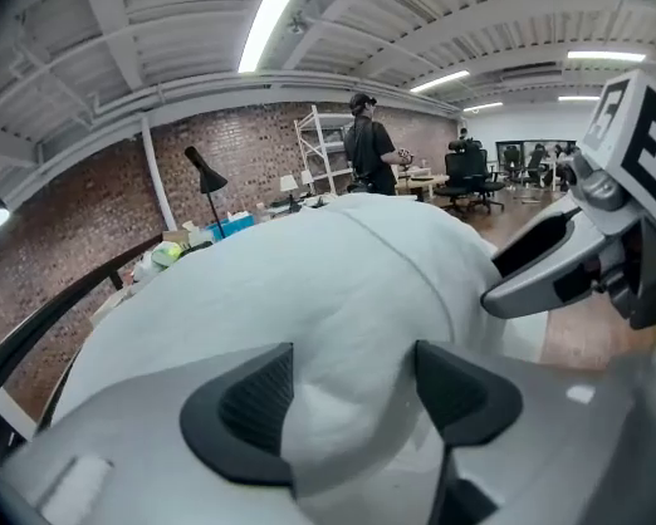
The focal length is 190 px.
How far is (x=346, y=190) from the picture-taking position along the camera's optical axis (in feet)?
11.393

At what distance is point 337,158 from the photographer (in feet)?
10.473

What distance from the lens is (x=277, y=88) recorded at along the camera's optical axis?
91.19 inches

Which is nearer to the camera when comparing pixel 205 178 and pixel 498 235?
pixel 205 178

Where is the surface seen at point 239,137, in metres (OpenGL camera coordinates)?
(-1.318, 1.773, -2.337)

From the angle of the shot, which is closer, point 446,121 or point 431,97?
point 431,97

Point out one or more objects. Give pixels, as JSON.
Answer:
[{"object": "pillow", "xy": [319, 274]}]

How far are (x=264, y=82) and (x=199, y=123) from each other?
1.066 metres

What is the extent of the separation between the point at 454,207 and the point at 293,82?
10.858ft

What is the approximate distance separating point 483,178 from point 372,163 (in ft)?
8.005

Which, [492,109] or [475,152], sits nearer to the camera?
[475,152]

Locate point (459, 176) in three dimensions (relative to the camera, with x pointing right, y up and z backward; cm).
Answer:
(216.3, 143.3, -254.7)

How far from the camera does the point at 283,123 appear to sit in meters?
2.575

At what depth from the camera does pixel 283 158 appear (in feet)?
8.970

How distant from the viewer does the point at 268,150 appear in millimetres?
2585

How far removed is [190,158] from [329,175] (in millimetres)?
2186

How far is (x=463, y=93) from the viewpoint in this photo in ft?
11.098

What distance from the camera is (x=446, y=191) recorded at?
2.530 metres
